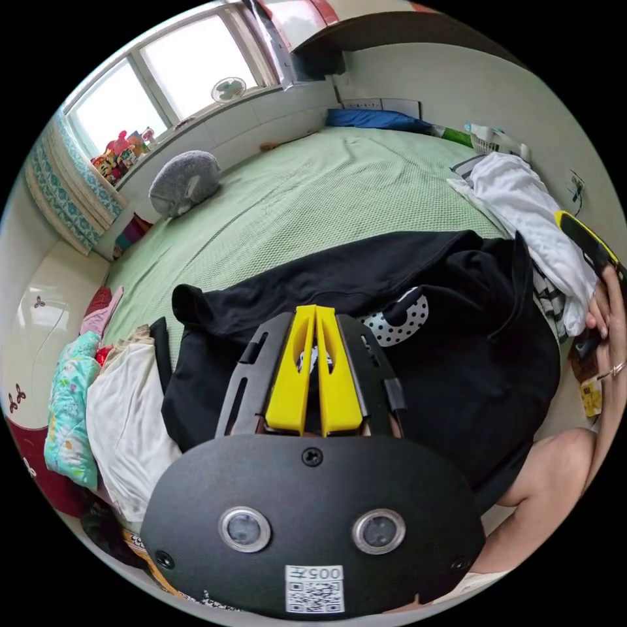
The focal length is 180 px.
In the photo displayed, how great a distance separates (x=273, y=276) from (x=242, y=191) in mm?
605

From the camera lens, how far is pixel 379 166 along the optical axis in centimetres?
41.9

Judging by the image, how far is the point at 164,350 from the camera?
11.55 inches

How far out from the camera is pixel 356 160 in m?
0.471

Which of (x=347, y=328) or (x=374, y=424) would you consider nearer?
(x=374, y=424)

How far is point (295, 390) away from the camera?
0.072 m

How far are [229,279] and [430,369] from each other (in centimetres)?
38.2

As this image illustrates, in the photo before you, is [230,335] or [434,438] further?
[230,335]

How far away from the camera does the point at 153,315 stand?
0.391m

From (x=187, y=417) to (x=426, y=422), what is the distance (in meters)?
0.309

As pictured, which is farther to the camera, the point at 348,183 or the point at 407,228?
the point at 348,183

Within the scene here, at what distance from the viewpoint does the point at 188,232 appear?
0.590 meters

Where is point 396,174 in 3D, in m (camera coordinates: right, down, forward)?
(0.218, -0.389, 0.377)

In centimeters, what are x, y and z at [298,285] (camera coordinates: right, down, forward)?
(-2.8, -5.3, 28.9)

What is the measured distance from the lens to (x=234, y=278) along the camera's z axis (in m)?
0.346

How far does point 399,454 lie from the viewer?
1.81 inches

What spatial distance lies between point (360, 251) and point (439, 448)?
294mm

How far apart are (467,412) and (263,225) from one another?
0.523m

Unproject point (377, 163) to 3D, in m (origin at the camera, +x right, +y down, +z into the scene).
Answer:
(0.190, -0.480, 0.432)

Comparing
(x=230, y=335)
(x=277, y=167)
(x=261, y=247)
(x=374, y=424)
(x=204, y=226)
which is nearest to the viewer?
(x=374, y=424)

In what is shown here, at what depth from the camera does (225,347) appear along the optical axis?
0.808 feet

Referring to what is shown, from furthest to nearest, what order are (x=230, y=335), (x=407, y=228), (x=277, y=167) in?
1. (x=277, y=167)
2. (x=407, y=228)
3. (x=230, y=335)

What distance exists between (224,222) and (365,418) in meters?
0.642
